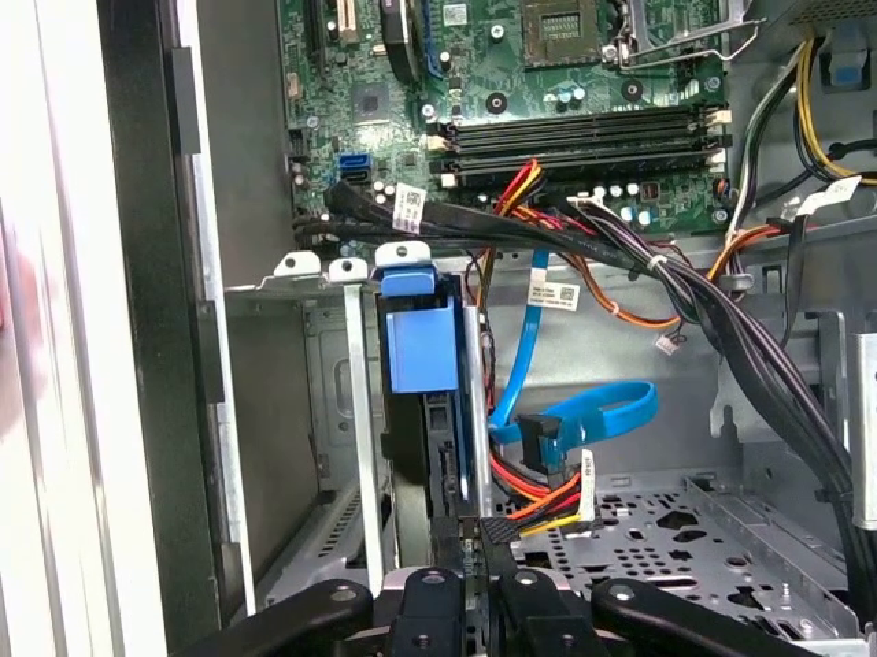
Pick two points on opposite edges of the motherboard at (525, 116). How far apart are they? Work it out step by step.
Physical size ≈ 23.8 cm
Opposite edges: (288, 116), (728, 116)
Size in the image = 728 − 288 = 440 px
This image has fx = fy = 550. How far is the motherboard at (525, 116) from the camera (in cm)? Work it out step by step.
Distance = focal length × physical size / size in the image = 550 × 23.8 / 440 = 29.8 cm
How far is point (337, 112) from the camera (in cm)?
30.9
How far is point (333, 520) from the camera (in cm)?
26.6
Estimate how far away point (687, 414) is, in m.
0.324
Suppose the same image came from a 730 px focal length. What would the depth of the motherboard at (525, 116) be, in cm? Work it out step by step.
Distance = focal length × physical size / size in the image = 730 × 23.8 / 440 = 39.5 cm
